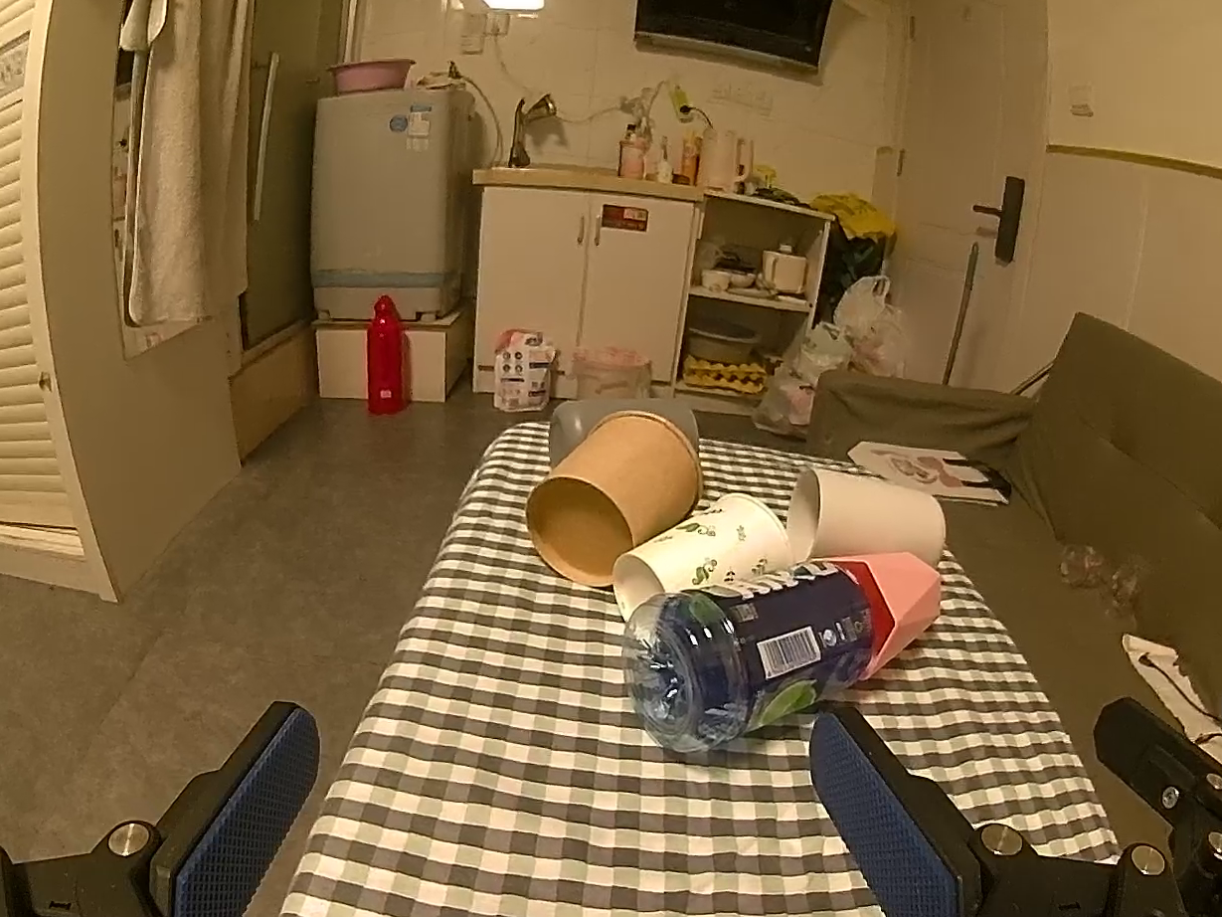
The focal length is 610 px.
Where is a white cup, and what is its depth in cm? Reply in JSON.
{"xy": [736, 536], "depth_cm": 30.6}
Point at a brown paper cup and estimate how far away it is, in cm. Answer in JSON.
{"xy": [631, 478], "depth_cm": 33.9}
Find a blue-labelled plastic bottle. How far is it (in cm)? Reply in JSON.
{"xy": [720, 662], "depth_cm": 23.0}
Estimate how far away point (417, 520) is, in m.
1.36
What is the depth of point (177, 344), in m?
1.11
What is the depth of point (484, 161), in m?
1.98
